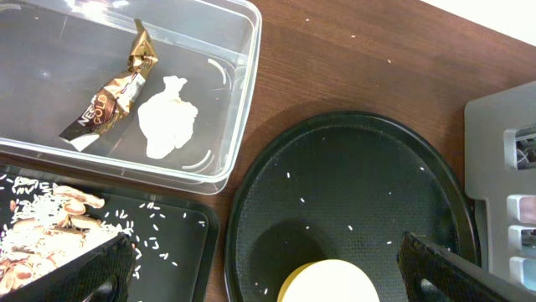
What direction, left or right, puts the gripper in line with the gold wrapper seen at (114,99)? Left
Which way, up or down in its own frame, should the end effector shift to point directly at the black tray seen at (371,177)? Down
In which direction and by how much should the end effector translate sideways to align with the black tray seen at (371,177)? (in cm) Right: 14.7 cm
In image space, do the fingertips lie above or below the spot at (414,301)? Above
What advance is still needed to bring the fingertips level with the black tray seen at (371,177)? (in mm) Roughly 261 mm
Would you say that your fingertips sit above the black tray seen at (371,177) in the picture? No
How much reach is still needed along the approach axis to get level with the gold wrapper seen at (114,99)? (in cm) Roughly 21.7 cm
